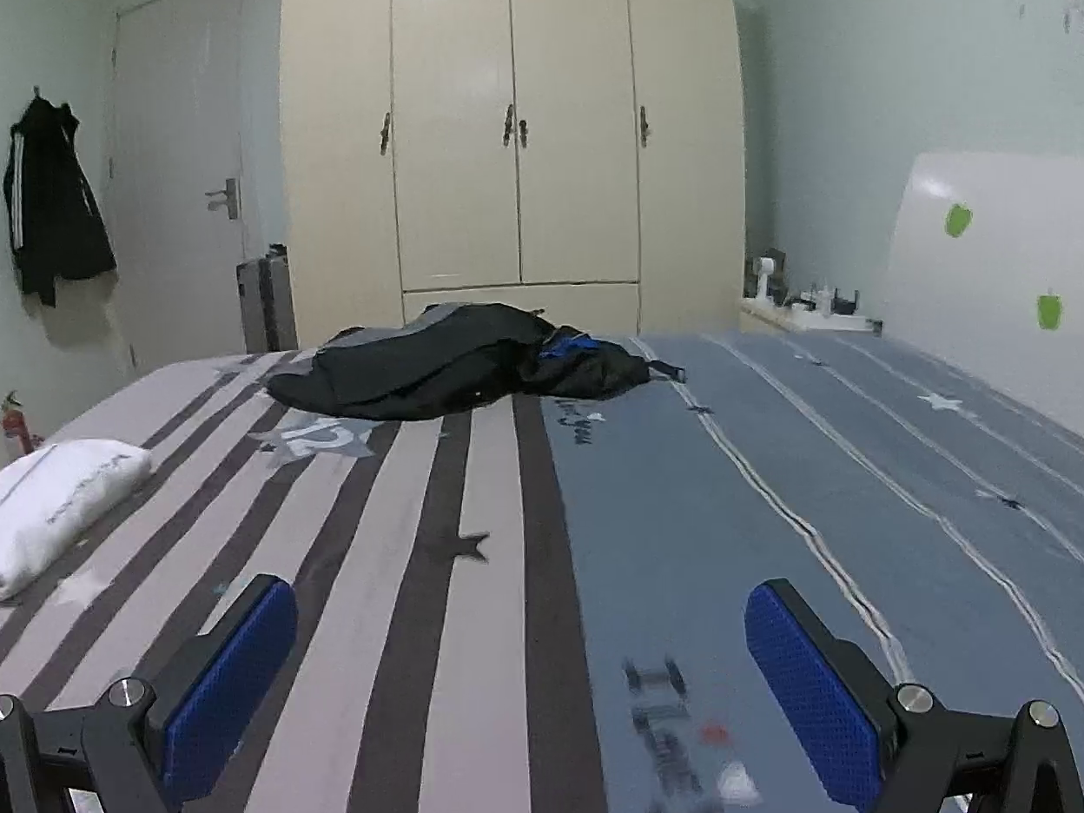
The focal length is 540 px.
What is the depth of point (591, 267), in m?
1.678
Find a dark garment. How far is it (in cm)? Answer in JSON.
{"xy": [462, 357], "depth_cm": 80.1}
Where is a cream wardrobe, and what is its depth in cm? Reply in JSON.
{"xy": [510, 86], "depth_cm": 145.1}
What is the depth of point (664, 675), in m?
0.325
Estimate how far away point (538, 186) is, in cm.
157.8
